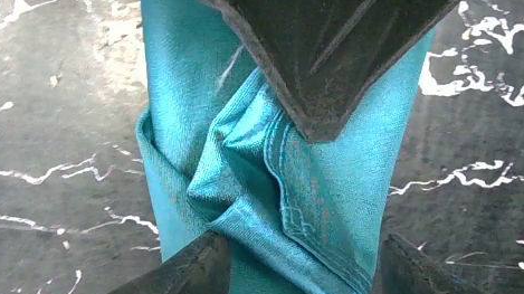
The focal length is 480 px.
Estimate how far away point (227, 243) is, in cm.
14.3
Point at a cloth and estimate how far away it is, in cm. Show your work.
Pixel: (251, 185)
Edges: (144, 163), (380, 219)
Size in pixels = sqrt((380 - 144)^2 + (219 - 163)^2) = 243 px
True size: about 8.5 cm
Depth = focal length * true size / size in pixels = 480 * 8.5 / 243 = 16.8 cm
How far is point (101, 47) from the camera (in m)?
0.167
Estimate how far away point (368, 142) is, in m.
0.176
